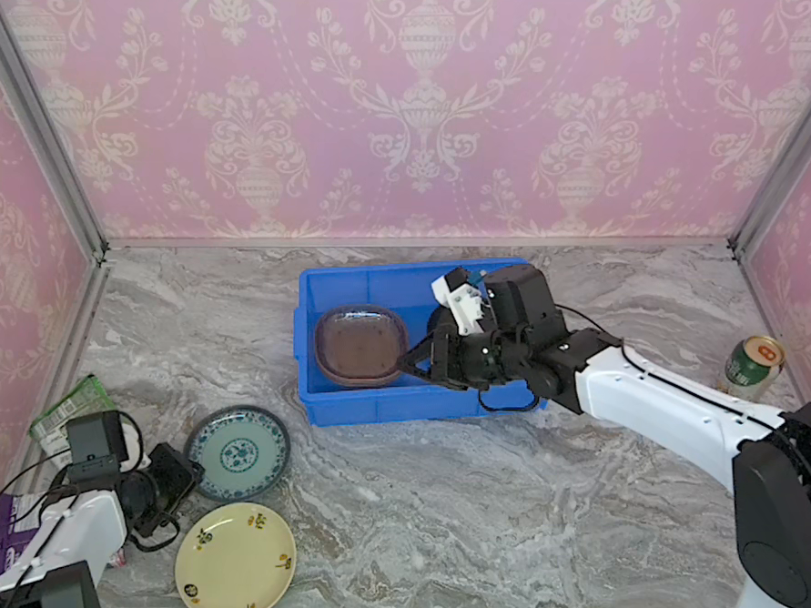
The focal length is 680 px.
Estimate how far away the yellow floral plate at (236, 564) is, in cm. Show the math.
Edge pixels: (175, 564), (296, 564)
True span ~ 15.4 cm
Span in pixels = 296 - 175 = 121 px
Depth = focal length * true span / span in pixels = 680 * 15.4 / 121 = 86.5 cm
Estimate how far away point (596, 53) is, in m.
0.978
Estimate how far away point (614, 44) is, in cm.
96.9
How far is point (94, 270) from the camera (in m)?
1.268
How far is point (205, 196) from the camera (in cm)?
119.4
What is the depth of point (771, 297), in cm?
119.9
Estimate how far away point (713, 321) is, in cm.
112.6
